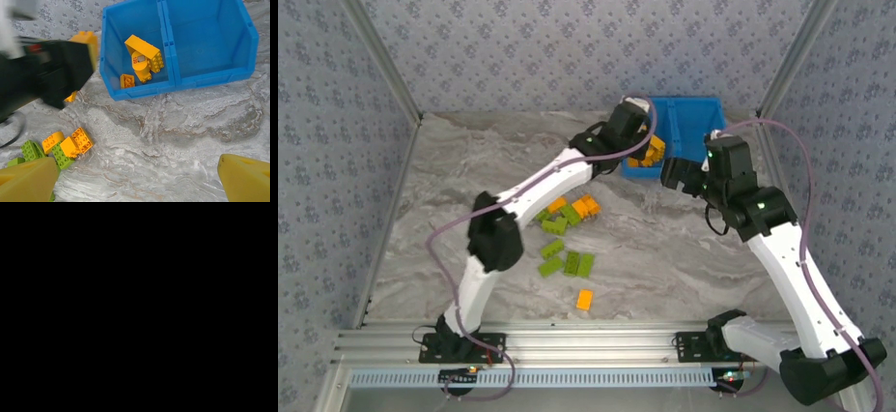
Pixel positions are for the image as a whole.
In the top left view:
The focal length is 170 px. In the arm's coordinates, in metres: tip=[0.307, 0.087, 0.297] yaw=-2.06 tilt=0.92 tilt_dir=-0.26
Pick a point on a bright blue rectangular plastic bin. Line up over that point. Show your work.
Bright blue rectangular plastic bin: at (202, 79)
Spot straight below the gripper: (177, 174)
Error right in the picture ≈ 0.078 m
Error up in the picture ≈ 0.179 m
Picture right, in the arm's axes = (cos(yaw), sin(yaw)) = (cos(-2.06), sin(-2.06)) = (-0.470, -0.883)
Picture up, in the arm's axes = (-sin(yaw), cos(yaw)) = (0.883, -0.470)
Move = error right · picture right + error up · picture up = 0.078 · (-0.470, -0.883) + 0.179 · (0.883, -0.470) = (0.121, -0.153) m
Target = tip + move = (0.307, 0.087) + (0.121, -0.153) = (0.428, -0.066) m
Distance to move = √(0.121² + (-0.153)²) = 0.195 m
Already lined up (within 0.02 m)? 0.195 ≥ 0.02, so no
